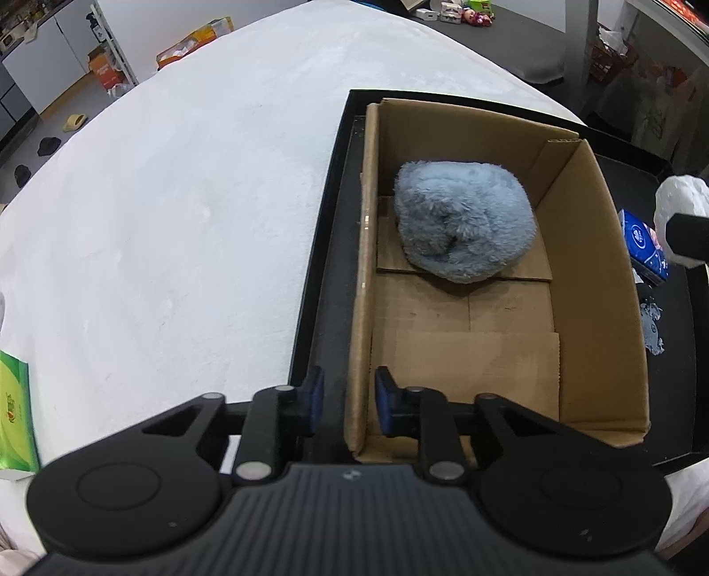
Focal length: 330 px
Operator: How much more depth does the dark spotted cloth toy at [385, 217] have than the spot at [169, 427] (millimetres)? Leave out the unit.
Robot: Not in this picture.
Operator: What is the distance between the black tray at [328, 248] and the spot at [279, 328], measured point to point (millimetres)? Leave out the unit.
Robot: 69
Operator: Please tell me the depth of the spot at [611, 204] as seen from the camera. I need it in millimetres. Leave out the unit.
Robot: 145
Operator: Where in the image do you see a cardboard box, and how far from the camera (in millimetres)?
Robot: [590, 284], 168 mm
